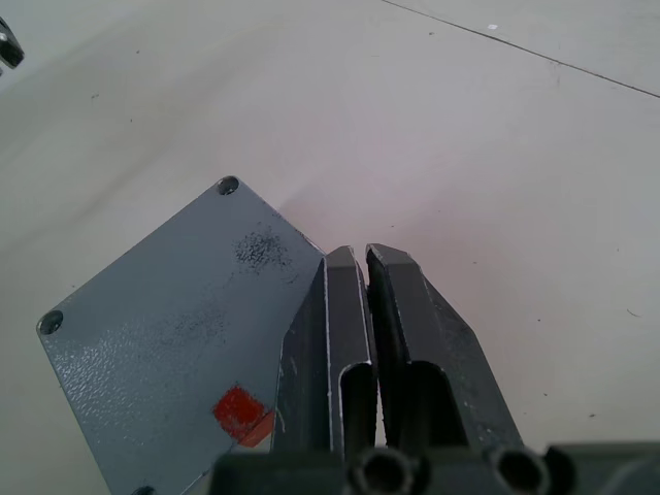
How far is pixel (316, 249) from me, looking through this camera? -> 11.3 cm
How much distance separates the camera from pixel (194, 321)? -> 10.6 cm
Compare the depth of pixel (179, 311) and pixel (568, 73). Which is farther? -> pixel (568, 73)
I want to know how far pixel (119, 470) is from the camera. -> 8.9 cm
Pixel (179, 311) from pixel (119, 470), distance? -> 3.8 cm
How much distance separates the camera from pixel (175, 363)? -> 10.1 cm
